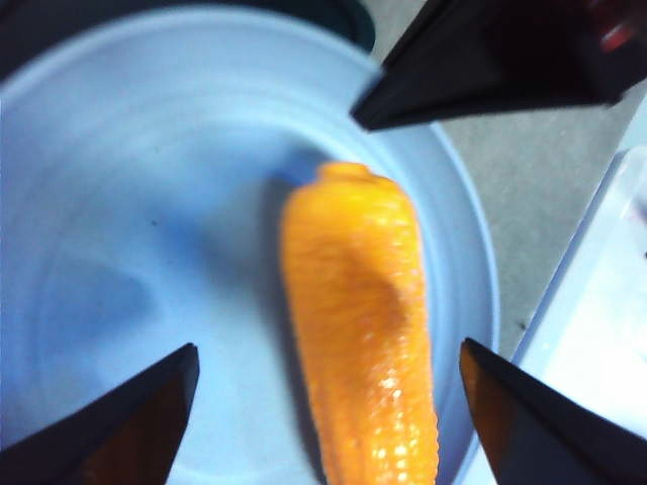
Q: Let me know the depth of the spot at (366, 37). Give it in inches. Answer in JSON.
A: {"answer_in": 11.7}
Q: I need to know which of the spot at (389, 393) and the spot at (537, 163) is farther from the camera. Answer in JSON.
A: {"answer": "spot at (537, 163)"}
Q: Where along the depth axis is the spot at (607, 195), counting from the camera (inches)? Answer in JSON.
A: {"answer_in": 14.2}
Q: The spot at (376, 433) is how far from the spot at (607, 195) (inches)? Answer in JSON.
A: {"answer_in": 11.7}
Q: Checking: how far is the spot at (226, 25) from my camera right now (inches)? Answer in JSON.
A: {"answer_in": 7.0}
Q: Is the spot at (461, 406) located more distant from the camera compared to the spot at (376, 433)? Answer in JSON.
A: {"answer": true}
